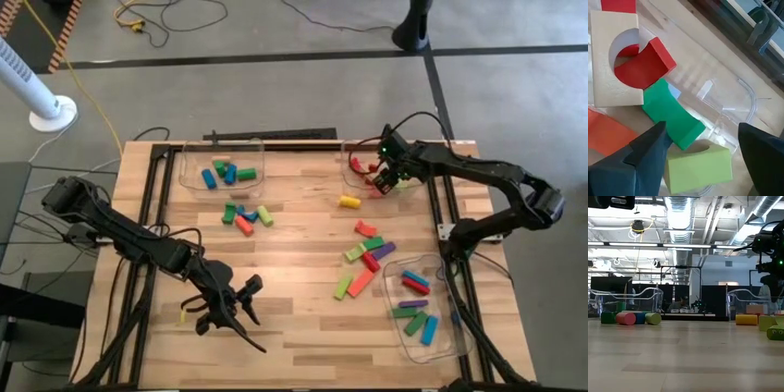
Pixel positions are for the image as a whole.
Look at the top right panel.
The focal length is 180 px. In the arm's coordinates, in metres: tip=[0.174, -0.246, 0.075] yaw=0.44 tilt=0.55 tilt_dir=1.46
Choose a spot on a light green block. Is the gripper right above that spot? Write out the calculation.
Light green block: at (698, 166)
Spot straight below the gripper: (685, 126)
Gap right in the image: about 0.013 m
Gap up in the image: about -0.035 m
Image right, in the arm's axes = (cos(yaw), sin(yaw)) = (cos(0.44), sin(0.44)) = (0.905, 0.426)
Image up, in the arm's axes = (-sin(yaw), cos(yaw)) = (-0.426, 0.905)
Move = gap right * image right + gap up * image up = 0.013 * (0.905, 0.426) + (-0.035) * (-0.426, 0.905) = (0.027, -0.026) m
Goal = tip + move = (0.174, -0.246) + (0.027, -0.026) = (0.201, -0.272) m
Length of the move = sqrt(0.027^2 + (-0.026)^2) = 0.037 m
Lined up (within 0.02 m)? 0.037 >= 0.02, so no
